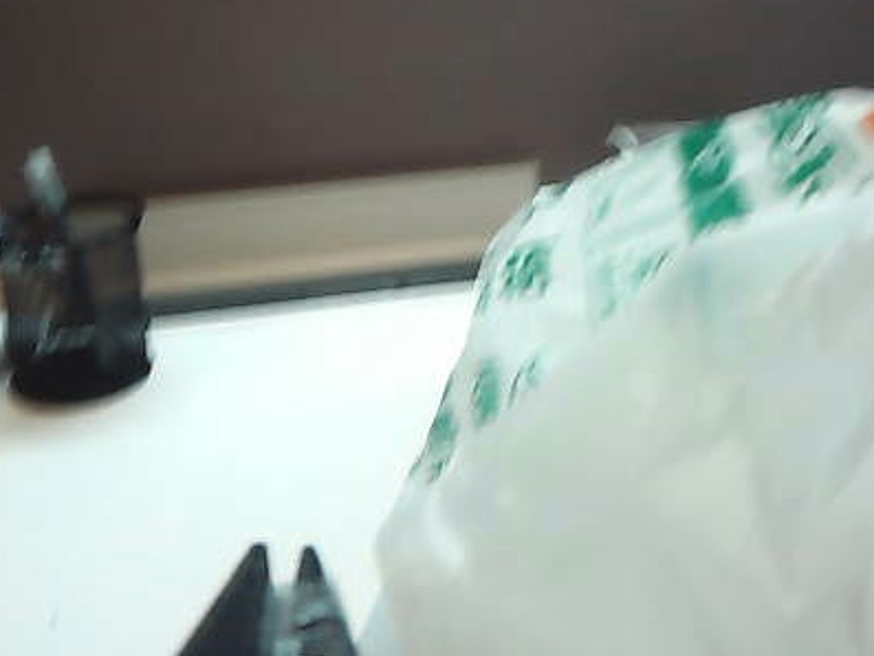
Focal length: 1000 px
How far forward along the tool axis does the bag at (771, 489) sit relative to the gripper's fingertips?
15.8 cm

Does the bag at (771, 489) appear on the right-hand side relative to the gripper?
Yes

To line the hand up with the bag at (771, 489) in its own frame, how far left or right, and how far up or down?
12.7 cm to the right, 14.9 cm down

